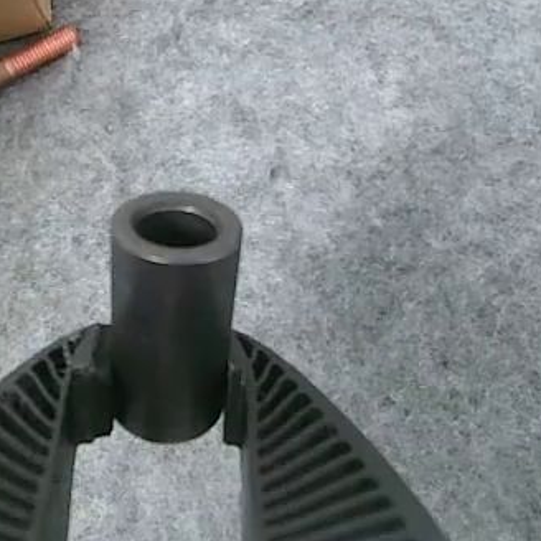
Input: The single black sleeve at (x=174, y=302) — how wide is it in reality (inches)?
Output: 0.7 inches.
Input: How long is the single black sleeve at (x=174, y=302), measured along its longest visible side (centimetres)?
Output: 4.1 centimetres.
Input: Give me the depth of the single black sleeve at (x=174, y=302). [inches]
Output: 4.3 inches.
